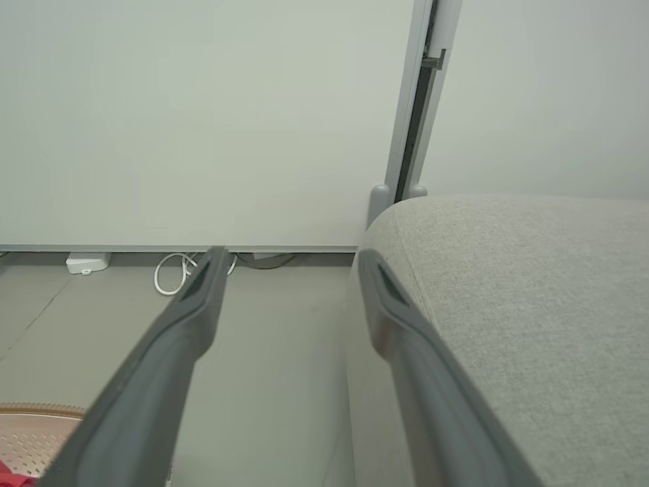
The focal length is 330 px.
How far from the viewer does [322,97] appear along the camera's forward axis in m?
0.607

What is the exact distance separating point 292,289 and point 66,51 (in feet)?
2.090

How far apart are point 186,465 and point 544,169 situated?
0.864 m

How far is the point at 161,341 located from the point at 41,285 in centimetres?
93.4

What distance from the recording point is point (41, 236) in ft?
2.370

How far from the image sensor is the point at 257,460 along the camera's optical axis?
47.8 cm

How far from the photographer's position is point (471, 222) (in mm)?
371

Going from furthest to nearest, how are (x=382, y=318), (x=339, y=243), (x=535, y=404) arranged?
1. (x=339, y=243)
2. (x=535, y=404)
3. (x=382, y=318)

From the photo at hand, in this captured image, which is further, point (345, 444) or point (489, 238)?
point (345, 444)

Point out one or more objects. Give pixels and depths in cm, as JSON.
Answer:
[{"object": "seat", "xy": [543, 304], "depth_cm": 26.0}]

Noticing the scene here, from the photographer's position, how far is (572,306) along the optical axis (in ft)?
0.840

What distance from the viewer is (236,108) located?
60.4 centimetres

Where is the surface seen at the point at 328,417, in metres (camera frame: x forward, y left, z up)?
(0.541, -0.005, -0.286)

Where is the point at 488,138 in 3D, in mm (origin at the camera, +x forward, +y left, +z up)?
(677, -326, 209)

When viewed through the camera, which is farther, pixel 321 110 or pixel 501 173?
pixel 501 173

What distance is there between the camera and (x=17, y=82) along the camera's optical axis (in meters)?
0.537

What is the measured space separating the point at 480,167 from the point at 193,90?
594 mm

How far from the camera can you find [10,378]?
53.4 centimetres
